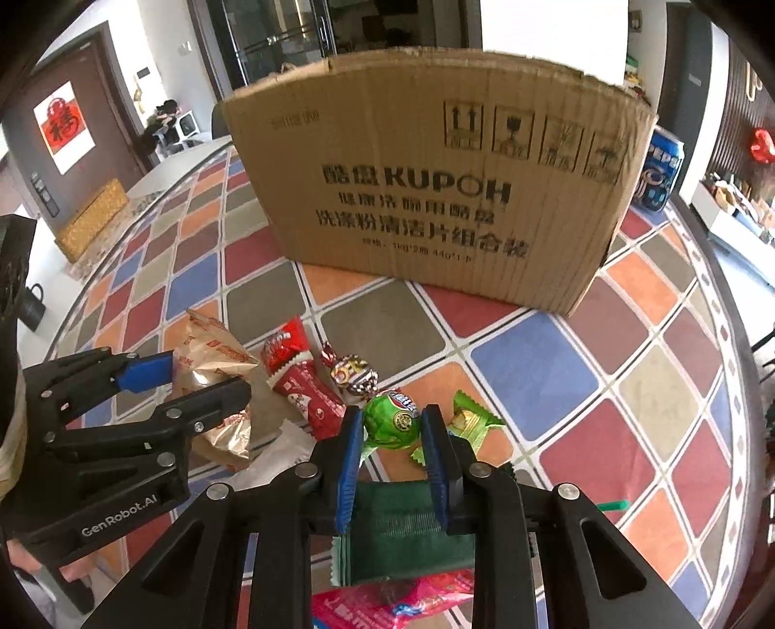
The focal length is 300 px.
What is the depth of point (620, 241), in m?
0.219
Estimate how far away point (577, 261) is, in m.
0.137
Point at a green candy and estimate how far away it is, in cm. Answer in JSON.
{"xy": [391, 422], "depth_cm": 11.1}
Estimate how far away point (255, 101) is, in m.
0.112
